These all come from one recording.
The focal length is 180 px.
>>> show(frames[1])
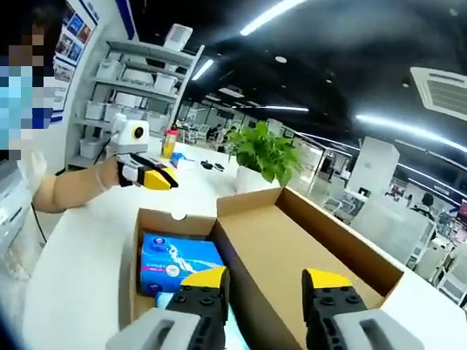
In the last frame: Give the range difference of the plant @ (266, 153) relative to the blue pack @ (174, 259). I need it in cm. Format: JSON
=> {"result_cm": 49.0}
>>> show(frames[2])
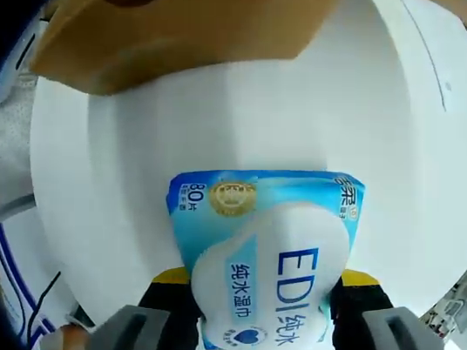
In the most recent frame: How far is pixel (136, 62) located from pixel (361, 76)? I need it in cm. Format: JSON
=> {"result_cm": 16.8}
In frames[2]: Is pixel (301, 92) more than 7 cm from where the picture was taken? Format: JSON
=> {"result": true}
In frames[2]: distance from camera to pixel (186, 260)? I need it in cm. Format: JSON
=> {"result_cm": 7.6}
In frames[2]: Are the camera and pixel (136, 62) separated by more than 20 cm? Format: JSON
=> {"result": false}
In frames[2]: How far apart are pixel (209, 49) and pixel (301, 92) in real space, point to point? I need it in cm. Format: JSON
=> {"result_cm": 7.1}
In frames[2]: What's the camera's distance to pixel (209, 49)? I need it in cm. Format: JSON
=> {"result_cm": 9.3}
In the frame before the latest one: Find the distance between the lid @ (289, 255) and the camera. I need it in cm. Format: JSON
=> {"result_cm": 24.6}
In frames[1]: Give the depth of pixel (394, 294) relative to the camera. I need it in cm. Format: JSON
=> {"result_cm": 11.5}
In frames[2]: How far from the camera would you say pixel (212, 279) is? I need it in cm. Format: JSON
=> {"result_cm": 6.6}
